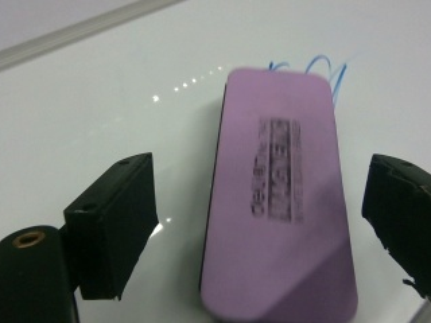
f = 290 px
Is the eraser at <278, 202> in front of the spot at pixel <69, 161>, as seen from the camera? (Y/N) Y
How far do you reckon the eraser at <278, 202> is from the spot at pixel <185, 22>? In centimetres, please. Close to 15.8cm.
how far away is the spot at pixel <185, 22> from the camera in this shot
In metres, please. It's roughly 0.205m from the lens.
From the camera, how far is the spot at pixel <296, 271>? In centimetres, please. Roughly 9.0cm.
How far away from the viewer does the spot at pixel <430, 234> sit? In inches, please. The depth is 2.7in.
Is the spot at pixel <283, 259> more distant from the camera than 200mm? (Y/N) N
